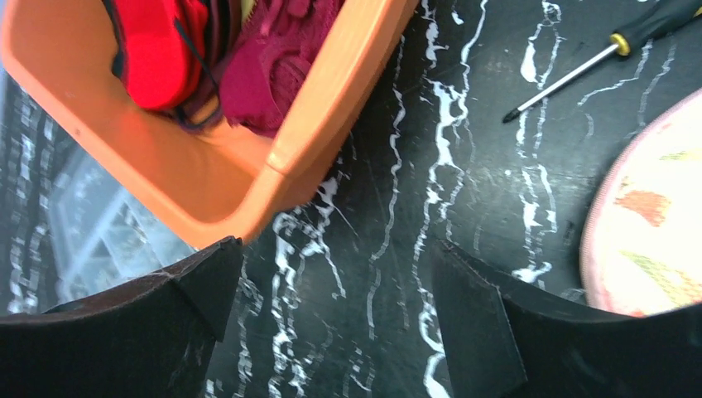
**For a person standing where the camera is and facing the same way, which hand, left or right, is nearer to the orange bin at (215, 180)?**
Left.

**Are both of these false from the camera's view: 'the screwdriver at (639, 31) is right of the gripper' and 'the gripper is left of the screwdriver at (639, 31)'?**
No.

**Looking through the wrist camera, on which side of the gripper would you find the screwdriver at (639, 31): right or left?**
Right.

